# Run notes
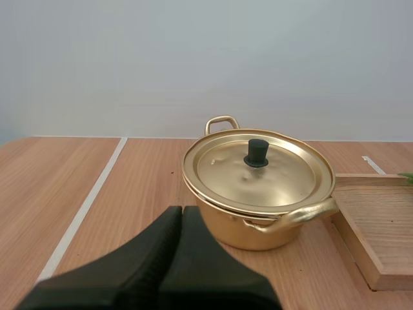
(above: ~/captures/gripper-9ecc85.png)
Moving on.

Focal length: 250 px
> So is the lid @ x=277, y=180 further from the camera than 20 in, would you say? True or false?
False
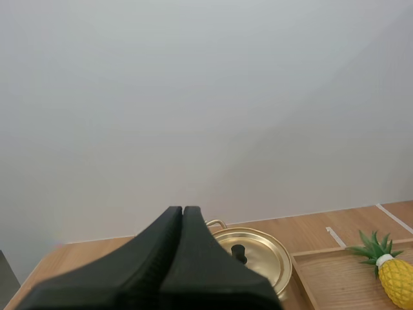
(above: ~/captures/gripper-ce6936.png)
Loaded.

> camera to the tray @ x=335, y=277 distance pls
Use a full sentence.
The camera is separated from the tray @ x=335, y=277 by 16.6 in.
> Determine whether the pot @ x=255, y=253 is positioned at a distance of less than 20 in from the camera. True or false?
True
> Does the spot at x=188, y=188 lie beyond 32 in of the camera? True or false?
False
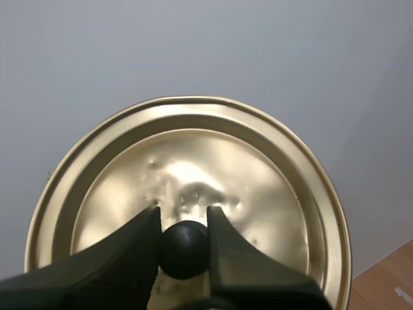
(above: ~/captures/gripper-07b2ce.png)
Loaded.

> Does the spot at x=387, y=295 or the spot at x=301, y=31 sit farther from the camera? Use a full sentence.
In terms of distance to the camera, between the spot at x=387, y=295 and the spot at x=301, y=31 the larger belongs to the spot at x=387, y=295.
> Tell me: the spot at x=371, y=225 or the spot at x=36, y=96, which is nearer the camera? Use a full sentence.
Of the spot at x=371, y=225 and the spot at x=36, y=96, the lower depth value goes to the spot at x=36, y=96.
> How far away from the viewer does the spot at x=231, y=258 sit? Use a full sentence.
The distance between the lens and the spot at x=231, y=258 is 2.7 in.
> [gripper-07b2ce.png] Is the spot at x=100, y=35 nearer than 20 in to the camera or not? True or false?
True
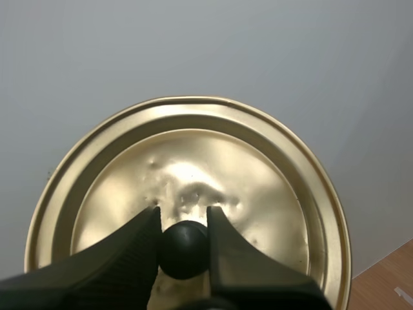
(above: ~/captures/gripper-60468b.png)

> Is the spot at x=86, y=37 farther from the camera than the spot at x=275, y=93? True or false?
False
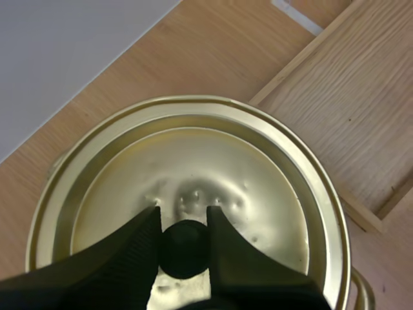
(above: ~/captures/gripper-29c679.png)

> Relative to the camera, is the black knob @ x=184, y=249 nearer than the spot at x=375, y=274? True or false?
True
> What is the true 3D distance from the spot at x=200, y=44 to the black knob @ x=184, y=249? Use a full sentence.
The vector from the spot at x=200, y=44 to the black knob @ x=184, y=249 has a length of 9.1 in.
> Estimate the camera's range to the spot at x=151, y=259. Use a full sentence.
The depth at the spot at x=151, y=259 is 4.3 in.
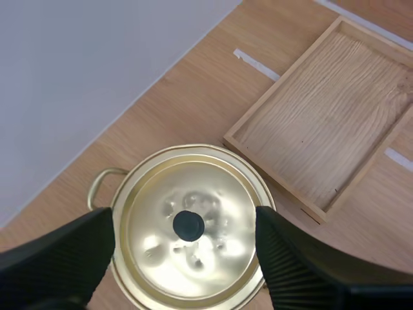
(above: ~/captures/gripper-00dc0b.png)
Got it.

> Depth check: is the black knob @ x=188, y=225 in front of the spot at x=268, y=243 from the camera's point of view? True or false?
False
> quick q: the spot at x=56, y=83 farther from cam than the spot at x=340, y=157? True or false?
False
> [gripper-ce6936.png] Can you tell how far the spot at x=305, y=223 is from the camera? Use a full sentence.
As far as I can tell, the spot at x=305, y=223 is 22.6 in from the camera.
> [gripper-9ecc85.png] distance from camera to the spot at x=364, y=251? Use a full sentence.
The spot at x=364, y=251 lies at roughly 9.8 in from the camera.
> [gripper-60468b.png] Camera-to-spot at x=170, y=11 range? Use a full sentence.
The spot at x=170, y=11 appears at a camera distance of 12.6 in.
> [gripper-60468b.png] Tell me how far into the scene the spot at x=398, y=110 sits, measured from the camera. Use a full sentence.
The picture puts the spot at x=398, y=110 at a depth of 16.7 in.
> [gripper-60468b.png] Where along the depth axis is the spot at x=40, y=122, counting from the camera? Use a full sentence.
The spot at x=40, y=122 sits 12.5 in from the camera.
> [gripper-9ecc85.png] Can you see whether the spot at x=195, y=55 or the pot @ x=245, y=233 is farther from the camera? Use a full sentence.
In terms of distance to the camera, between the spot at x=195, y=55 and the pot @ x=245, y=233 the larger belongs to the spot at x=195, y=55.
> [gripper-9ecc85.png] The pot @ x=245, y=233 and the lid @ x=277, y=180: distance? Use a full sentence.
Going straight from the pot @ x=245, y=233 to the lid @ x=277, y=180 covers 2.5 in.
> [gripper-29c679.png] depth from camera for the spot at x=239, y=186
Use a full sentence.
The spot at x=239, y=186 has a depth from the camera of 6.1 in.
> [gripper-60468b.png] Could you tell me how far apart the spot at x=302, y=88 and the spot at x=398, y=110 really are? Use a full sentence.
Taking depth into account, the spot at x=302, y=88 and the spot at x=398, y=110 are 7.7 in apart.
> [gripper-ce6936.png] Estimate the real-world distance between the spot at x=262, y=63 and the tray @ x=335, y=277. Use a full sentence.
The 3D distance between the spot at x=262, y=63 and the tray @ x=335, y=277 comes to 16.1 in.
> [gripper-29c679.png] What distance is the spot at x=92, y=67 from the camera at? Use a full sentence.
The spot at x=92, y=67 appears at a camera distance of 10.9 in.
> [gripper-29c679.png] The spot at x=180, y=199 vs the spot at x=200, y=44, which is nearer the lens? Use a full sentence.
Of the spot at x=200, y=44 and the spot at x=180, y=199, the one nearer the lens is the spot at x=180, y=199.
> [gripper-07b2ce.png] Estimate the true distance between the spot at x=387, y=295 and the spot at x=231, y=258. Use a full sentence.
The direct distance between the spot at x=387, y=295 and the spot at x=231, y=258 works out to 23.7 in.
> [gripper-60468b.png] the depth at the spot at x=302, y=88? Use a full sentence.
Relative to the camera, the spot at x=302, y=88 sits at a depth of 14.5 in.
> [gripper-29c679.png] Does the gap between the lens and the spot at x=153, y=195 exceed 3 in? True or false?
True
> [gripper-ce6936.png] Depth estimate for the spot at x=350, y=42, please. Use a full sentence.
The depth of the spot at x=350, y=42 is 19.2 in.
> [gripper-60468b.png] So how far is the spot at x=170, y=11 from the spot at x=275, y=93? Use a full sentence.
The segment joining the spot at x=170, y=11 and the spot at x=275, y=93 has a length of 7.0 in.
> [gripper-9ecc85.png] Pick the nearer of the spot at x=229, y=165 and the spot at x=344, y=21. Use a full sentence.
Between the spot at x=344, y=21 and the spot at x=229, y=165, the nearer to the camera turns out to be the spot at x=229, y=165.
